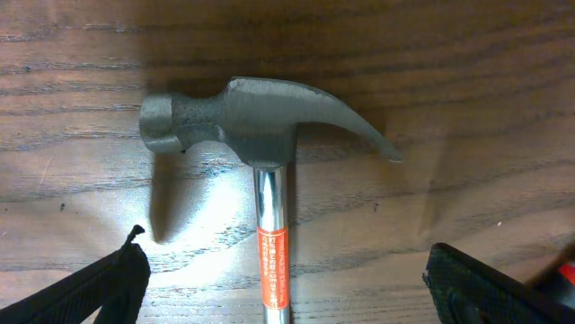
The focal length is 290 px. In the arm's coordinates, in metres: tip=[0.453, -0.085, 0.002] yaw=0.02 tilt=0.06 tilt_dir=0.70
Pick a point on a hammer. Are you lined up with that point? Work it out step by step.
Hammer: pixel (261, 121)
Going straight down, the gripper lands at: (284, 268)
Gap right in the picture ≈ -0.006 m
Gap up in the picture ≈ 0.050 m
Picture right, in the arm's axes = (cos(yaw), sin(yaw)) = (cos(0.02), sin(0.02)) = (1.000, 0.020)
Picture up, in the arm's axes = (-sin(yaw), cos(yaw)) = (-0.020, 1.000)
Move = gap right × picture right + gap up × picture up = -0.006 × (1.000, 0.020) + 0.050 × (-0.020, 1.000) = (-0.007, 0.050) m
Target = tip + move = (0.453, -0.085) + (-0.007, 0.050) = (0.446, -0.035) m
Length of the move = √((-0.007)² + 0.050²) = 0.050 m
Lined up (within 0.02 m)? 0.050 ≥ 0.02, so no
